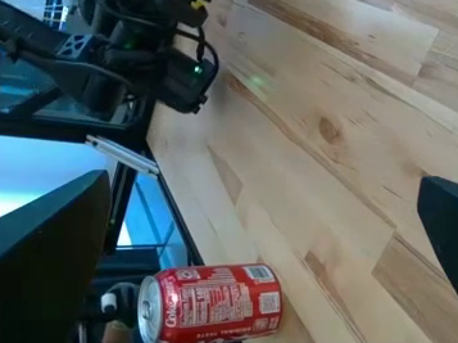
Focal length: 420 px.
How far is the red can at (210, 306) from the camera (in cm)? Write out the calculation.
Actual span ≈ 12.9 cm
Edges: (139, 311), (281, 302)
Span in the image = √((281 - 139)² + (311 - 302)²) = 142 px
Distance from the camera = focal length × actual span / span in the image = 420 × 12.9 / 142 = 38.2 cm
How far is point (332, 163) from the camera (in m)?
0.357
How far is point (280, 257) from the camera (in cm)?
40.5
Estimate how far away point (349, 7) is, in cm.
36.3
